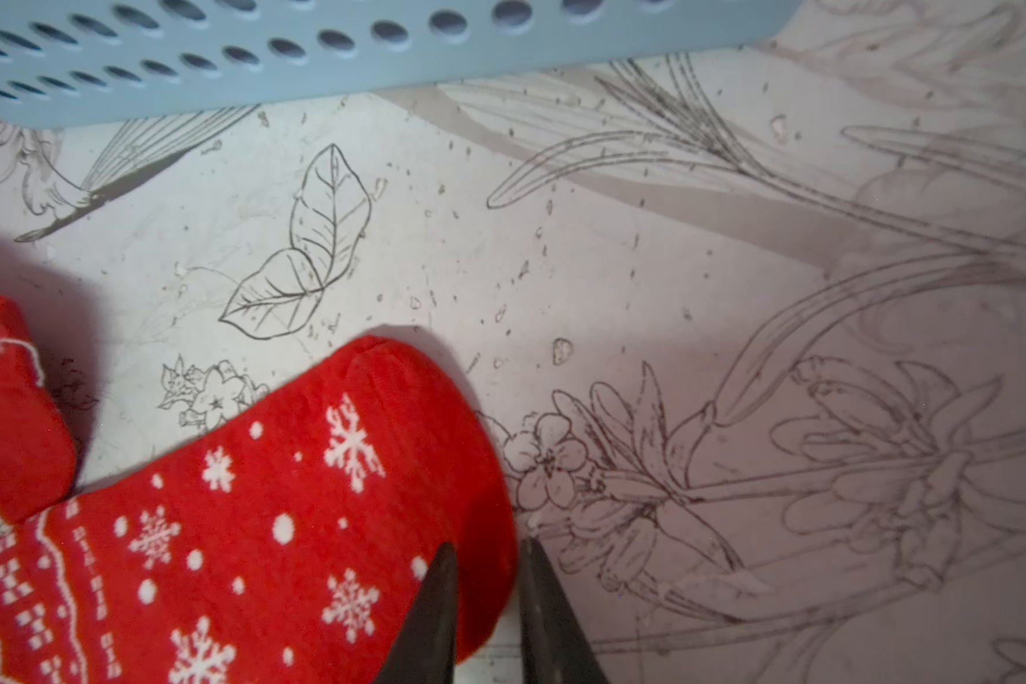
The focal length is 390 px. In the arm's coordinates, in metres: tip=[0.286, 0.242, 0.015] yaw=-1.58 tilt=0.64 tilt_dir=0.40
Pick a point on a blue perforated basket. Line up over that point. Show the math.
Blue perforated basket: at (300, 48)
Going straight down, the gripper lands at: (491, 562)
Error right in the image ≈ -0.048 m
Error up in the image ≈ 0.124 m
Image right, in the arm's axes = (cos(yaw), sin(yaw)) = (cos(-1.58), sin(-1.58)) = (-0.009, -1.000)
Image up, in the arm's axes = (-sin(yaw), cos(yaw)) = (1.000, -0.009)
Move = error right × image right + error up × image up = -0.048 × (-0.009, -1.000) + 0.124 × (1.000, -0.009) = (0.124, 0.047) m
Target = tip + move = (0.286, 0.242) + (0.124, 0.047) = (0.410, 0.289) m
Length of the move = √(0.124² + 0.047²) = 0.133 m
Already lined up (within 0.02 m)? 0.133 ≥ 0.02, so no
